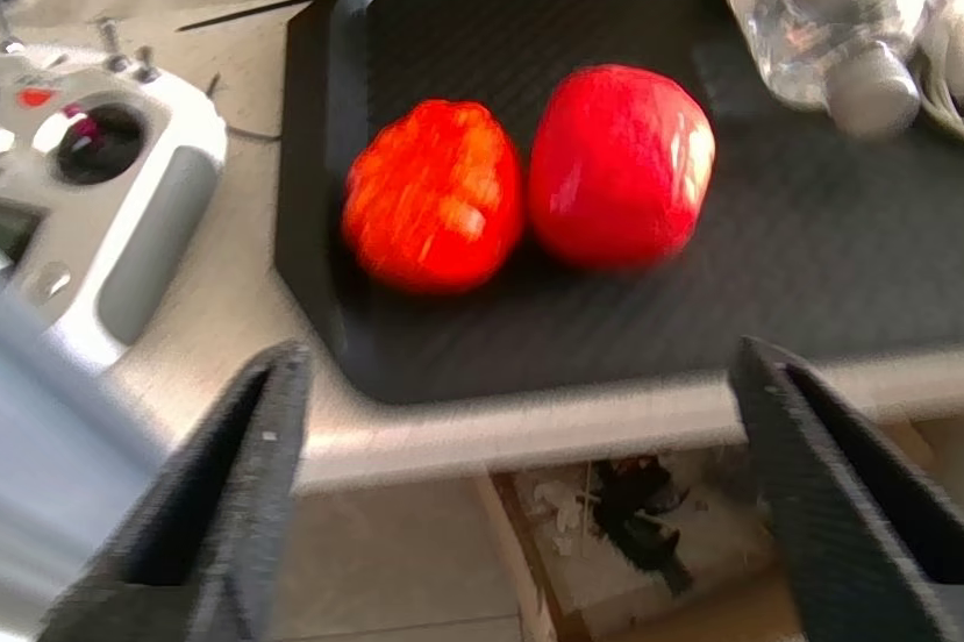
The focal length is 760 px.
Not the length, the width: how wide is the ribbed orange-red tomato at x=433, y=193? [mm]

82

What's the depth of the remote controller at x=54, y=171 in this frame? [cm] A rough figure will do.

38

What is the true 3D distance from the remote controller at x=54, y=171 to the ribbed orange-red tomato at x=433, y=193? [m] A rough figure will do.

0.20

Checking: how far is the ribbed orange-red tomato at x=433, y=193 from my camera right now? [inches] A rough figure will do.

13

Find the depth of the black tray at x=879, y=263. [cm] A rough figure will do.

35

